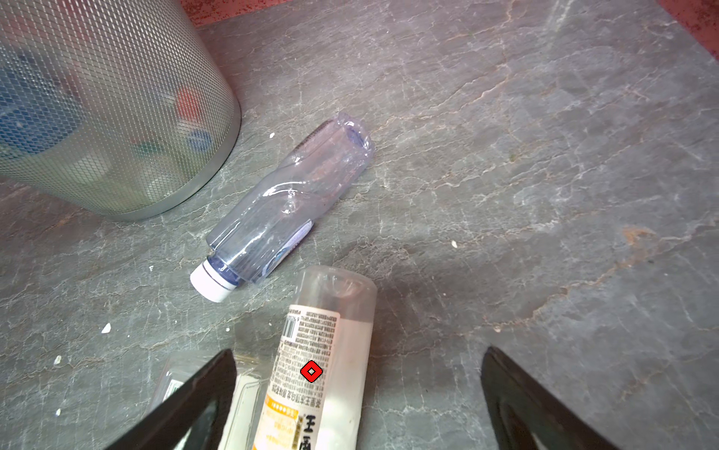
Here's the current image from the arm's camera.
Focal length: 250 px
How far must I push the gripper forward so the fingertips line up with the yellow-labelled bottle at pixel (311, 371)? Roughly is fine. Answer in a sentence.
The forward offset of the yellow-labelled bottle at pixel (311, 371) from the gripper's fingertips along the gripper's axis is 3 cm.
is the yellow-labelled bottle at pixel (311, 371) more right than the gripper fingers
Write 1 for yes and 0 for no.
0
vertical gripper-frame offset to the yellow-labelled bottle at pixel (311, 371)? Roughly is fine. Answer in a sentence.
In the wrist camera image, the vertical offset of the yellow-labelled bottle at pixel (311, 371) from the gripper's pointing line is 4 cm down.
